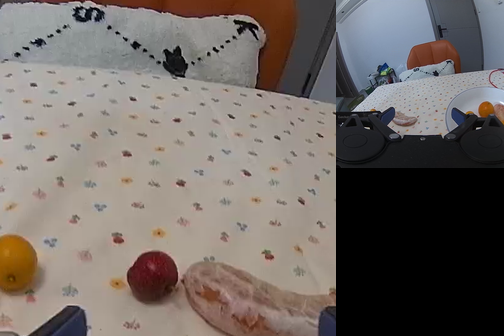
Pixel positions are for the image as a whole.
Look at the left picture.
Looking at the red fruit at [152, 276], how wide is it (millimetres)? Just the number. 26
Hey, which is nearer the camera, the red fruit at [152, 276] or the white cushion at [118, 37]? red fruit
